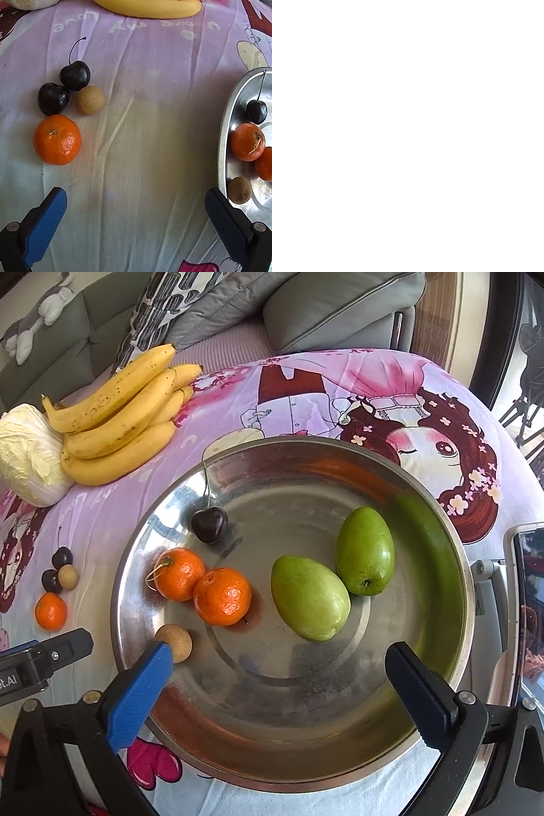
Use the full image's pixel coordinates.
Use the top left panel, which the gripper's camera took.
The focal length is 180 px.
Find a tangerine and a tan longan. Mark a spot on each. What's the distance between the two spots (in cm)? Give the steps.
Tangerine: at (56, 139), depth ≈ 12.3 cm
Tan longan: at (90, 100), depth ≈ 14.3 cm
Gap in the image plane ≈ 3.8 cm
Depth gap = 14.3 − 12.3 = 2.0 cm
Distance = √(gap in the image plane² + depth gap²) = √(3.8² + 2.0²) = 4.3 cm
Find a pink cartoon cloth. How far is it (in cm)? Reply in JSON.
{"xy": [135, 55], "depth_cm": 17.1}
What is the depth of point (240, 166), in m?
0.17
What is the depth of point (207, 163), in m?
0.16
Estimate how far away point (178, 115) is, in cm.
16.5
